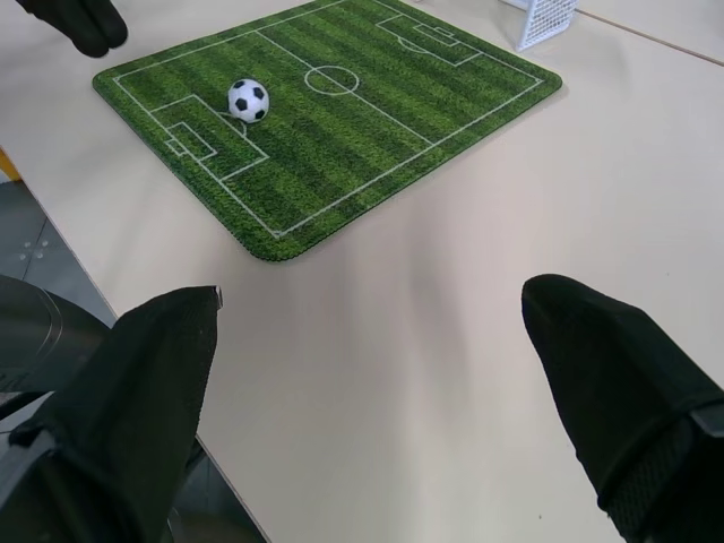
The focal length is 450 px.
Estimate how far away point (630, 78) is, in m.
0.31
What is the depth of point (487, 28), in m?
0.35
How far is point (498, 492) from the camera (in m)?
0.14
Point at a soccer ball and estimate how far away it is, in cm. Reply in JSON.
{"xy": [247, 101], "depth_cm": 25.1}
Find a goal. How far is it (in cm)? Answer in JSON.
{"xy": [543, 20], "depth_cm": 32.7}
